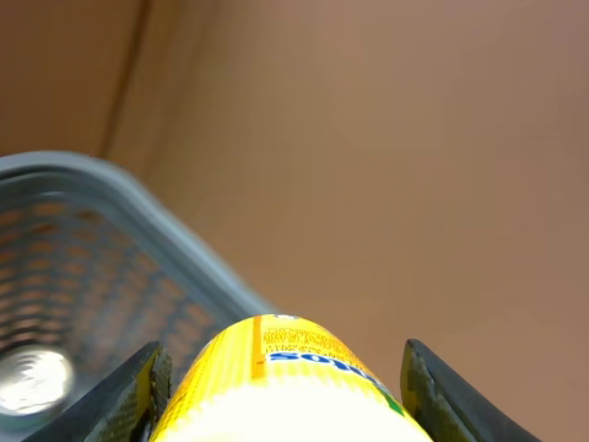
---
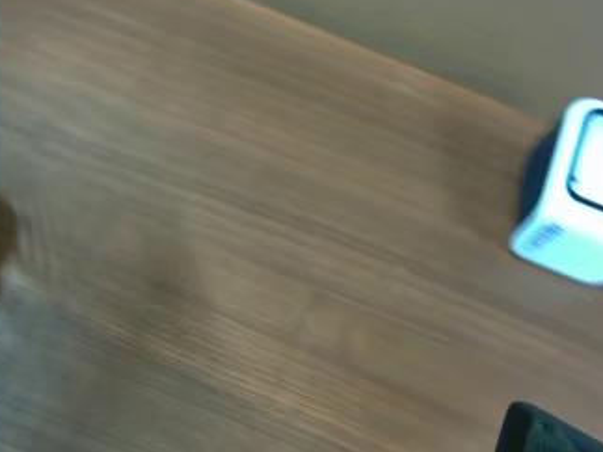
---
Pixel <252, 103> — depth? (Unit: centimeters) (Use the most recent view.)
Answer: Approximately 55.2 cm.
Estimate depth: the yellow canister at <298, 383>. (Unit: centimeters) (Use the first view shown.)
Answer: The depth is 6.6 cm.
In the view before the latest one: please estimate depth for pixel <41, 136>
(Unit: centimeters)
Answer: 66.8 cm, roughly.
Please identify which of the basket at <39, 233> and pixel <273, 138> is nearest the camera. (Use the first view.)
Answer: The basket at <39, 233> is nearer the lens.
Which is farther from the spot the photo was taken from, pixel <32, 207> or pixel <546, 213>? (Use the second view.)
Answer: Pixel <546, 213> is the more distant one.
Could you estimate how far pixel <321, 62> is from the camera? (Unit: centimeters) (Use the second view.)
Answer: Estimated at 60.4 cm.
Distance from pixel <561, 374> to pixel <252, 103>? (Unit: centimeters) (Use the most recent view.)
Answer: Straight line: 33.5 cm.
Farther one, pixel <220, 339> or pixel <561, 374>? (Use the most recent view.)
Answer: Pixel <561, 374> is deeper.
